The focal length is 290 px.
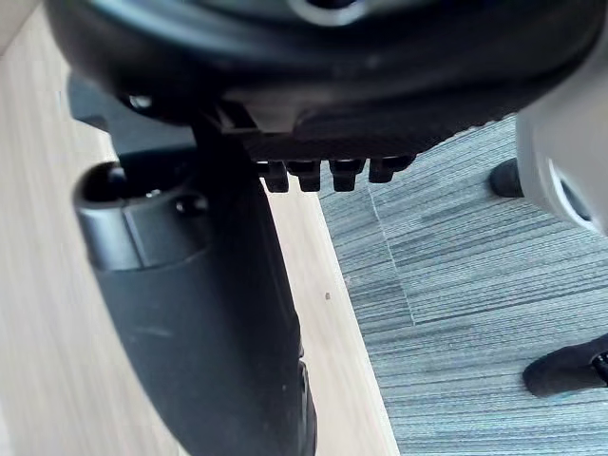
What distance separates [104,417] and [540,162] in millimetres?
375

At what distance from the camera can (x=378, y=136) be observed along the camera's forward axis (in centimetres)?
6.2

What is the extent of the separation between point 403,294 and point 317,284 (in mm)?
176

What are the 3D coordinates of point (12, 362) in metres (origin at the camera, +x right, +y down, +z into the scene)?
(-0.359, 0.158, 0.335)

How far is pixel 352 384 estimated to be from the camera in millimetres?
572

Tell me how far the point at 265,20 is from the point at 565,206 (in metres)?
0.167

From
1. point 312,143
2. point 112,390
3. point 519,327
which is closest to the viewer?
point 312,143

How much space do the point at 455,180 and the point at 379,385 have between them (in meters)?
0.448

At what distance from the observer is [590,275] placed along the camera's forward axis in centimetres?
45.9

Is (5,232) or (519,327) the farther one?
(519,327)

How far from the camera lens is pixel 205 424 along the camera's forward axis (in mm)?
61

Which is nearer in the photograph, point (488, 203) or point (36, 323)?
point (36, 323)

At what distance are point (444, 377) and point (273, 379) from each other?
0.615 metres

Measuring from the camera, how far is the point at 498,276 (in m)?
0.515

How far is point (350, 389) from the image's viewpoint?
573mm

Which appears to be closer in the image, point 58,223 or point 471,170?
point 58,223

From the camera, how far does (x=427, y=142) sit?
68 millimetres

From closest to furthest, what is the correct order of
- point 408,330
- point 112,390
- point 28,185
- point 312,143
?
point 312,143 → point 112,390 → point 28,185 → point 408,330

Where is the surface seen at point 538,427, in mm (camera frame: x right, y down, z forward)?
(403, 345, 491)

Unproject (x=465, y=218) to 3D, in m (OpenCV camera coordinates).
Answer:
(0.293, -0.024, 0.534)

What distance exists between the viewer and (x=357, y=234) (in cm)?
62.3

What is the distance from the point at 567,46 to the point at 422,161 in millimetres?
562

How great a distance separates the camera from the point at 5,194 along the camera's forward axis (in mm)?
330
